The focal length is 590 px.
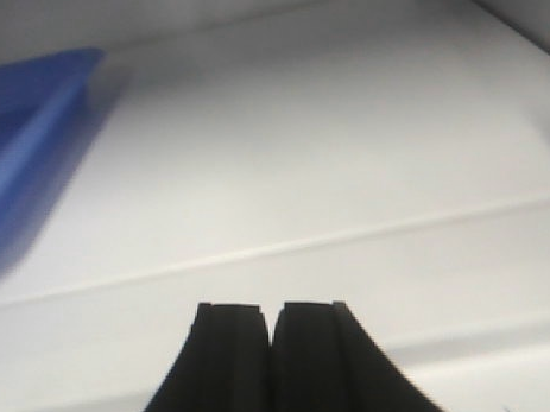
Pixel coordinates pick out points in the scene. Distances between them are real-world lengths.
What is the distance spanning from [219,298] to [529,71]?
0.21 metres

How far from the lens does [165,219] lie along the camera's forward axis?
0.25 m

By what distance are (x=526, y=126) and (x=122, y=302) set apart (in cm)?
18.4

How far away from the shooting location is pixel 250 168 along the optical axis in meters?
0.28

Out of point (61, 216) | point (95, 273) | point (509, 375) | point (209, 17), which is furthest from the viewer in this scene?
point (209, 17)

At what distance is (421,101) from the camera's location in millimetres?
299

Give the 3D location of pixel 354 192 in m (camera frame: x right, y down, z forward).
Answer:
(0.032, -0.005, 0.240)

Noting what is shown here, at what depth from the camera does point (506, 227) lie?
0.20m

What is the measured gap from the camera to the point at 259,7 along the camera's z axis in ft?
1.69

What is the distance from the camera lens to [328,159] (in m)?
0.27

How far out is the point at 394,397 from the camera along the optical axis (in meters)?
0.08

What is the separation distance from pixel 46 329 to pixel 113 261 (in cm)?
3.7

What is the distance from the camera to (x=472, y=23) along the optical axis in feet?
1.26

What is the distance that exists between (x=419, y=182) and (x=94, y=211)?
146mm

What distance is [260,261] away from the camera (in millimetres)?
214

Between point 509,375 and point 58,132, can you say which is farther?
point 58,132

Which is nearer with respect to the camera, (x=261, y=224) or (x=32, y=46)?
(x=261, y=224)

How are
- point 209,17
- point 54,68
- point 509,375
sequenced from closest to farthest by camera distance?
point 509,375, point 54,68, point 209,17

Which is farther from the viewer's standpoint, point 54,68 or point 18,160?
point 54,68

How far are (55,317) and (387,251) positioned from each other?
12.0cm

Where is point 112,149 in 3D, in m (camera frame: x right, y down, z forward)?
(-0.092, -0.032, 0.330)

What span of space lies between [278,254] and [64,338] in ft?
0.26

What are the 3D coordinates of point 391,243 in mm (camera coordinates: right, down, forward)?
(41, 13, 209)
